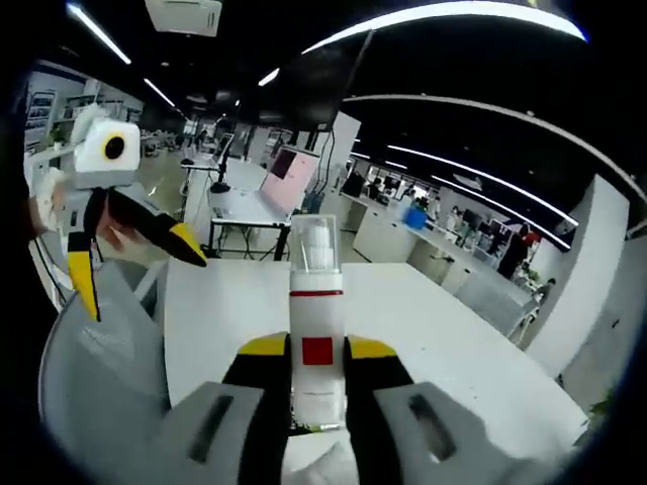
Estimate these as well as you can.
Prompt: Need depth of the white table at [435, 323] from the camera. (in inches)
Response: 24.8 inches

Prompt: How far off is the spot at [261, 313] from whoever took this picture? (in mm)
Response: 455 millimeters

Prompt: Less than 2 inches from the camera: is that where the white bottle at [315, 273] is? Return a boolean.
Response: False

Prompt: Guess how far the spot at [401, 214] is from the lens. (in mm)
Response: 2835 millimeters

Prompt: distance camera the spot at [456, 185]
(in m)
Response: 4.541 meters

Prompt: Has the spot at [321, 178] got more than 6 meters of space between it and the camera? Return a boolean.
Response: False

